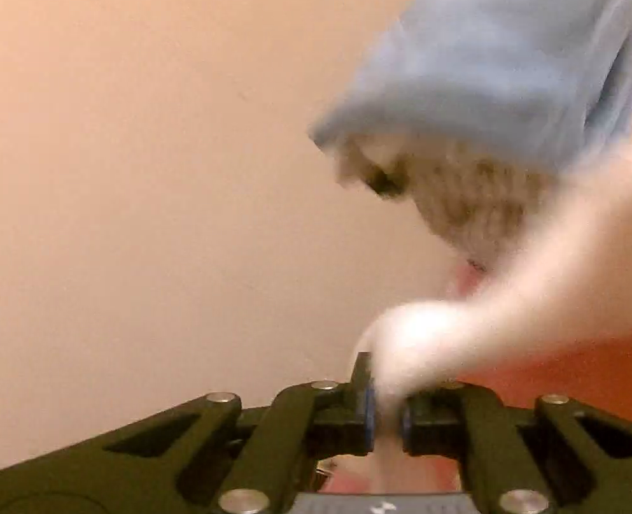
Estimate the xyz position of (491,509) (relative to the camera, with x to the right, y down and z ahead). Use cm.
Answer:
(2.3, 3.4, 5.5)

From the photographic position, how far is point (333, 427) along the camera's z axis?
0.291 ft

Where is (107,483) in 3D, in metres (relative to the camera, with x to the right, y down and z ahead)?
(-0.032, 0.033, 0.061)

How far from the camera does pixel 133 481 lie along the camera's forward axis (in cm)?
6.2

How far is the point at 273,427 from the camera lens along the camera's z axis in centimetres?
8.0

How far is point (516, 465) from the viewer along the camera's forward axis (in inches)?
2.45

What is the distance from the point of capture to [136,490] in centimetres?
6.0

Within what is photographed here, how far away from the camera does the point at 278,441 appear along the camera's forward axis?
75 millimetres

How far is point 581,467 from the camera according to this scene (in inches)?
2.36

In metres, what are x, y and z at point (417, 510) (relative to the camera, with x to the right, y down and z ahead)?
(0.013, 0.034, 0.057)

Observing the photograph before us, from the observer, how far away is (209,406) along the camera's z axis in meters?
0.088

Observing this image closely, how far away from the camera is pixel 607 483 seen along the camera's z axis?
0.054 m
